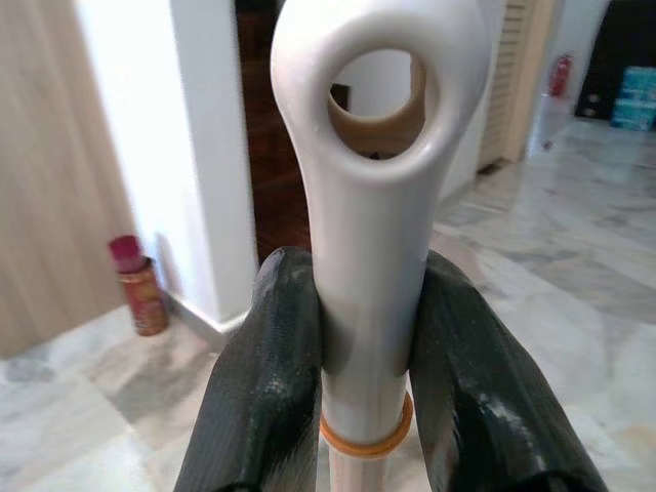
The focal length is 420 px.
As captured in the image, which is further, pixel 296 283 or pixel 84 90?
pixel 84 90

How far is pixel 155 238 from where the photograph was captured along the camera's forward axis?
1184mm

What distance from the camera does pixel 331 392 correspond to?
0.090 metres

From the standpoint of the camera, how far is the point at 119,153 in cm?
112.4

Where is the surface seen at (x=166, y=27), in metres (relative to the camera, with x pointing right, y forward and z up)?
(-0.310, 0.779, 0.406)

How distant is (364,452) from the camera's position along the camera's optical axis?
104 mm

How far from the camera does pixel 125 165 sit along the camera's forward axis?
44.38 inches

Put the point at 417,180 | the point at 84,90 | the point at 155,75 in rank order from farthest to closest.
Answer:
the point at 84,90 → the point at 155,75 → the point at 417,180

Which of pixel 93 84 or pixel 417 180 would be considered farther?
pixel 93 84

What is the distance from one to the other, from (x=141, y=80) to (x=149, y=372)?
2.351 feet

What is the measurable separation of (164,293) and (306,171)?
1.323 metres

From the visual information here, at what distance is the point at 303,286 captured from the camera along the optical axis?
8.0 cm

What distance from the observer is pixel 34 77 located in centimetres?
96.4

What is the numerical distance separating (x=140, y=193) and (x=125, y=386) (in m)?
0.503

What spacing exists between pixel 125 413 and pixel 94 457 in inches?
4.29

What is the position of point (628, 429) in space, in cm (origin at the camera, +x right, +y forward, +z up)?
(65.9, 93.5, -41.3)

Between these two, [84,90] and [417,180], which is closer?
[417,180]

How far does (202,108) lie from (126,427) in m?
0.732

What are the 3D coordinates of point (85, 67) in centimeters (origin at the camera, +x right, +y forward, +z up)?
(-61.0, 103.0, 43.8)

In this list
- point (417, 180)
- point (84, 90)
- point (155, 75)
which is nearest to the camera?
point (417, 180)

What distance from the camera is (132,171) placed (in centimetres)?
110.8

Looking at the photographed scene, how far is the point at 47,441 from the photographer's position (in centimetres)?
92.2

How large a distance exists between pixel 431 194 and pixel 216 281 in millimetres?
1026
